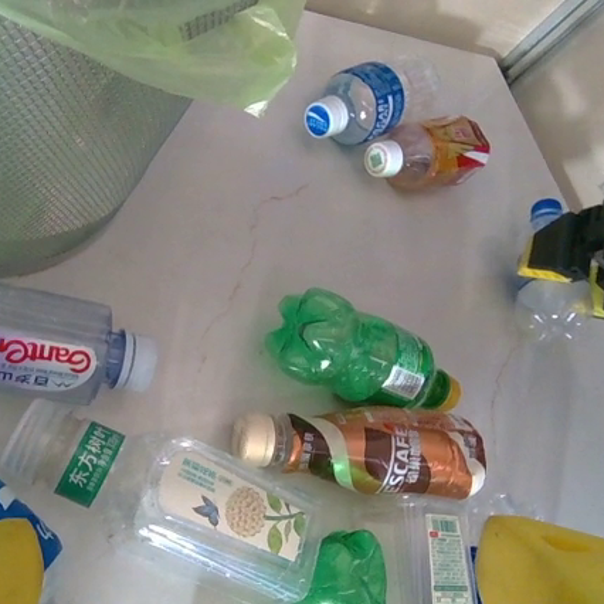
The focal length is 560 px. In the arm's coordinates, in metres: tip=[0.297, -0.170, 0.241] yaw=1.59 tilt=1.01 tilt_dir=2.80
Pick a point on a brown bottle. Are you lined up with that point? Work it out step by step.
Brown bottle: pixel (376, 451)
Where the gripper would land if lowered vertically: (36, 594)
Error right in the image ≈ 0.177 m
Error up in the image ≈ 0.080 m
Image right, in the arm's axes = (cos(yaw), sin(yaw)) = (cos(1.59), sin(1.59)) = (-0.019, 1.000)
Image up, in the arm's axes = (-sin(yaw), cos(yaw)) = (-1.000, -0.019)
Move = error right × image right + error up × image up = 0.177 × (-0.019, 1.000) + 0.080 × (-1.000, -0.019) = (-0.083, 0.175) m
New position = tip + move = (0.297, -0.170) + (-0.083, 0.175) = (0.214, 0.005) m
Distance to move = √((-0.083)² + 0.175²) = 0.194 m
Lined up (within 0.02 m)? 0.194 ≥ 0.02, so no
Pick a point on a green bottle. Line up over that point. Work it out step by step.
Green bottle: pixel (362, 348)
Where the gripper would land if lowered vertically: (36, 594)
Error right in the image ≈ 0.167 m
Error up in the image ≈ 0.143 m
Image right, in the arm's axes = (cos(yaw), sin(yaw)) = (cos(1.59), sin(1.59)) = (-0.019, 1.000)
Image up, in the arm's axes = (-sin(yaw), cos(yaw)) = (-1.000, -0.019)
Move = error right × image right + error up × image up = 0.167 × (-0.019, 1.000) + 0.143 × (-1.000, -0.019) = (-0.146, 0.164) m
New position = tip + move = (0.297, -0.170) + (-0.146, 0.164) = (0.151, -0.006) m
Distance to move = √((-0.146)² + 0.164²) = 0.220 m
Lined up to begin with (within 0.02 m)? 0.220 ≥ 0.02, so no
